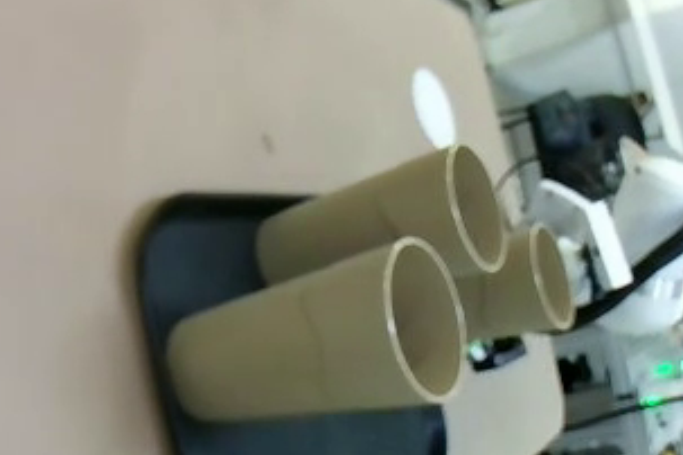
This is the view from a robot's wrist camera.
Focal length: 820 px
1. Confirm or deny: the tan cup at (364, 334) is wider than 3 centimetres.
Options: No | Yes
Yes
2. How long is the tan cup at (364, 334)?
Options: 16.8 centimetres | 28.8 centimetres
16.8 centimetres
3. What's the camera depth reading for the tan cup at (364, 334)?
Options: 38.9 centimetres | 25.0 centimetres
38.9 centimetres
